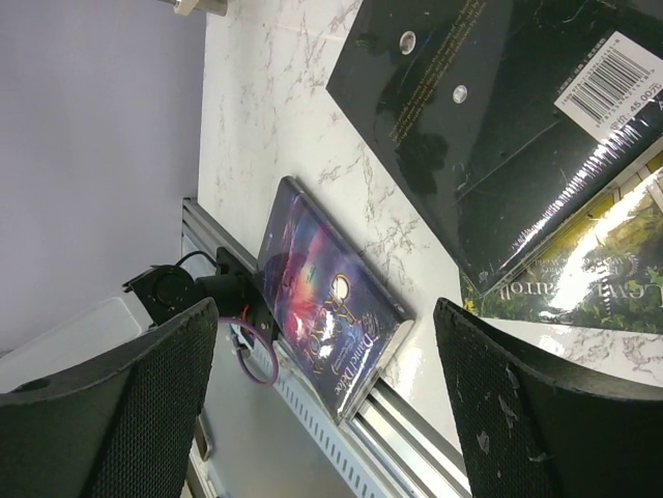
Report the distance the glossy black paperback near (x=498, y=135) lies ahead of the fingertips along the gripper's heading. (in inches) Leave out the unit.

4

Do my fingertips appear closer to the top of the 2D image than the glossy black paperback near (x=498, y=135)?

no

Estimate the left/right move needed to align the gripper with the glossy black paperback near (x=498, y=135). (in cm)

right: 9

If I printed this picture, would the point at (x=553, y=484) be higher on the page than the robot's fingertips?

no

